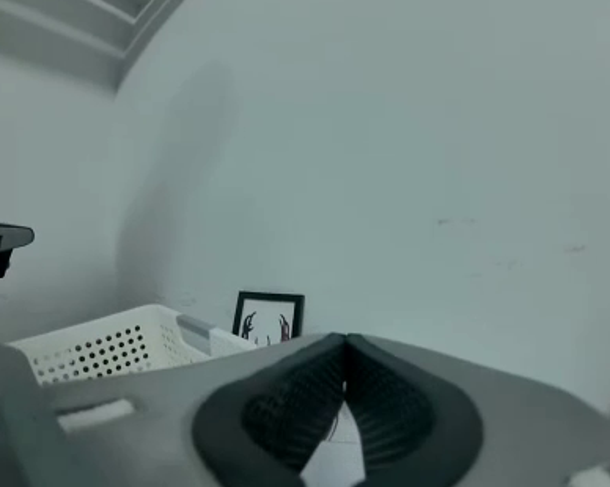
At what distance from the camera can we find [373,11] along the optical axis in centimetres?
36.4

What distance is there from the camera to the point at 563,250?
300mm

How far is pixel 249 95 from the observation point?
1.617 ft

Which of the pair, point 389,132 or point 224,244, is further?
point 224,244

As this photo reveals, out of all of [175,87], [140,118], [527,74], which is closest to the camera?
[527,74]

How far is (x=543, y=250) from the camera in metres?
0.318

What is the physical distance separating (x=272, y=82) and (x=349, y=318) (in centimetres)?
53.9

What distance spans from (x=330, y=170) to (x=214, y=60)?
46.1cm

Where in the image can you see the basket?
(101,344)

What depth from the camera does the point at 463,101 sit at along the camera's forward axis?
1.103 feet

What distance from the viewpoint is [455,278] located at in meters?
0.388

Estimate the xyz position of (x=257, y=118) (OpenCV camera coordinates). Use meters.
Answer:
(-0.115, -0.276, 0.492)

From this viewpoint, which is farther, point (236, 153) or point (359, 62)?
point (236, 153)

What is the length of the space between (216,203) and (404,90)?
1.584 feet

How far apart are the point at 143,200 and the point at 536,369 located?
3.570 ft

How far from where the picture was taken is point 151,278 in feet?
2.226

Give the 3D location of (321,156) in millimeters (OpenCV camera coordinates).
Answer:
(30, -173, 450)

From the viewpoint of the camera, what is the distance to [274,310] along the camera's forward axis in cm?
49.9
